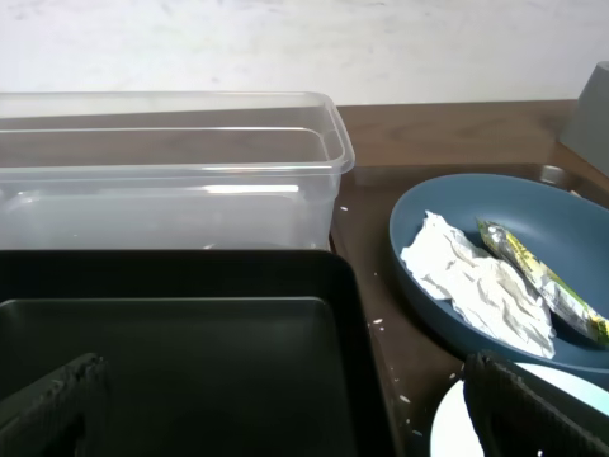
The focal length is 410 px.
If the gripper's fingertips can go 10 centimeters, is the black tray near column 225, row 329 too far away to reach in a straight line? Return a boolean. True
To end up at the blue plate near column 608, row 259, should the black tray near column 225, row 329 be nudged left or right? Right.
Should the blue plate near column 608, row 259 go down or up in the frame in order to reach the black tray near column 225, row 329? Down.
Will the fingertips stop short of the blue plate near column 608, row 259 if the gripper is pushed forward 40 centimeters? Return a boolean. False
